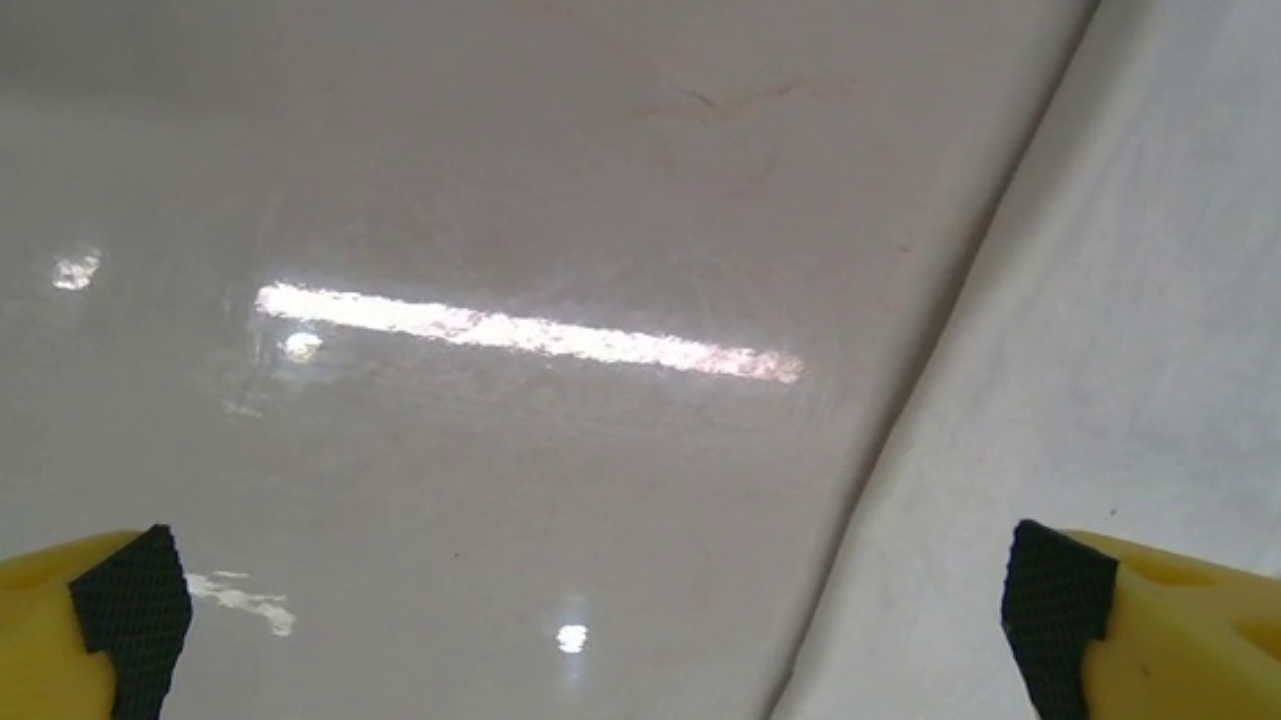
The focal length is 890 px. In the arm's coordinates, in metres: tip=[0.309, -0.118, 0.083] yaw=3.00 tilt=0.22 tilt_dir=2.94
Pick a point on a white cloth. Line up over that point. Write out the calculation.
White cloth: at (1108, 388)
Where the gripper would land: (505, 289)
Error right in the picture ≈ 0.129 m
Error up in the picture ≈ -0.042 m
Picture right, in the arm's axes = (cos(yaw), sin(yaw)) = (cos(3.00), sin(3.00)) = (-0.990, 0.141)
Picture up, in the arm's axes = (-sin(yaw), cos(yaw)) = (-0.141, -0.990)
Move = error right * picture right + error up * picture up = 0.129 * (-0.990, 0.141) + (-0.042) * (-0.141, -0.990) = (-0.122, 0.060) m
New position = tip + move = (0.309, -0.118) + (-0.122, 0.060) = (0.187, -0.058) m
Distance to move = sqrt((-0.122)^2 + 0.060^2) = 0.136 m
Lined up before moving (within 0.02 m)? 0.136 >= 0.02, so no
